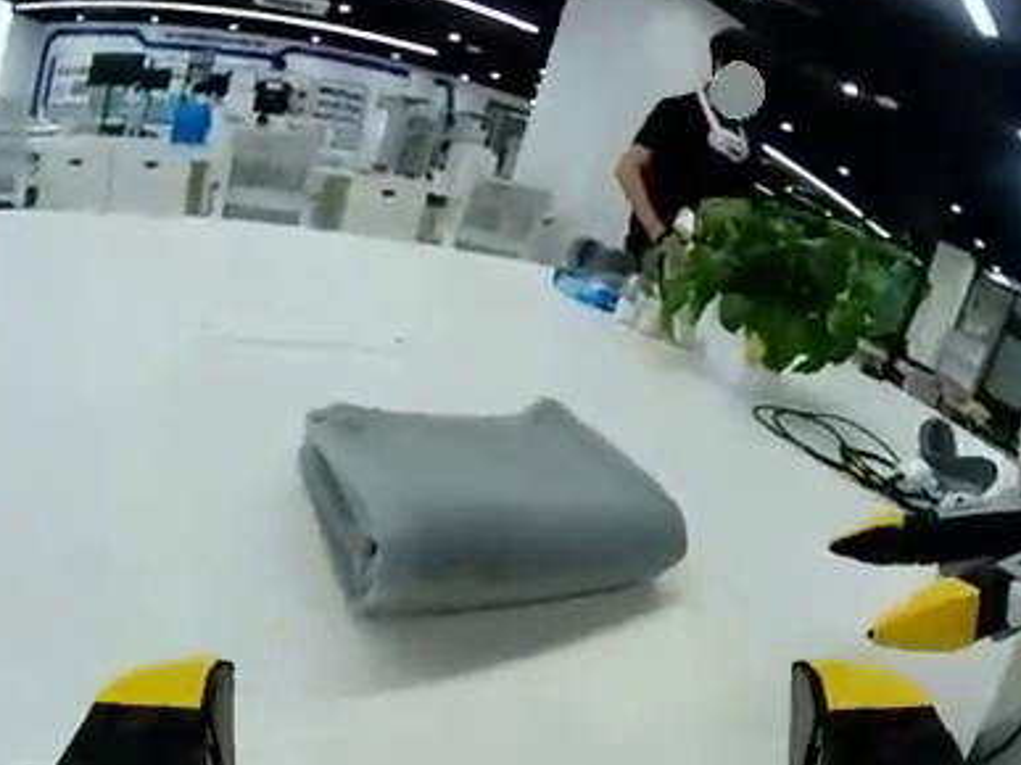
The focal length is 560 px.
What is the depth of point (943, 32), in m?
2.09
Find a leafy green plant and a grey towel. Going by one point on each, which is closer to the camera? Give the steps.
Leafy green plant: at (798, 280), depth: about 70.4 cm
Grey towel: at (449, 513), depth: about 23.9 cm
Comparison: 23.9 < 70.4
Answer: grey towel
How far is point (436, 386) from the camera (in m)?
0.50
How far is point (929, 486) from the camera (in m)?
0.64
